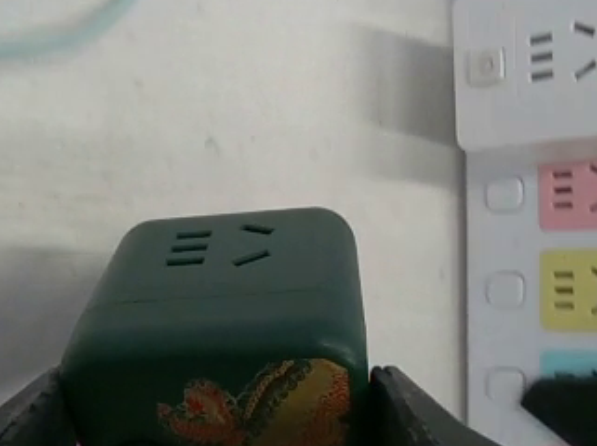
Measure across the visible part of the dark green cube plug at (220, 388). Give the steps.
True size ~ 5.4 cm
Edge pixels: (65, 400), (367, 377)
Size in pixels = sqrt((367 - 65)**2 + (400 - 377)**2) = 303 px
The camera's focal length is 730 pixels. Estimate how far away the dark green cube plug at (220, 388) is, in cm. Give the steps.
Distance = focal length * true size / size in pixels = 730 * 5.4 / 303 = 13.0 cm
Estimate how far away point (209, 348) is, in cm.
12.3
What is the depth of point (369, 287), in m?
0.294
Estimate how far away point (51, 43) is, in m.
0.214
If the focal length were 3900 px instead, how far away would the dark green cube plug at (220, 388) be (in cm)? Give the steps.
Distance = focal length * true size / size in pixels = 3900 * 5.4 / 303 = 69.5 cm
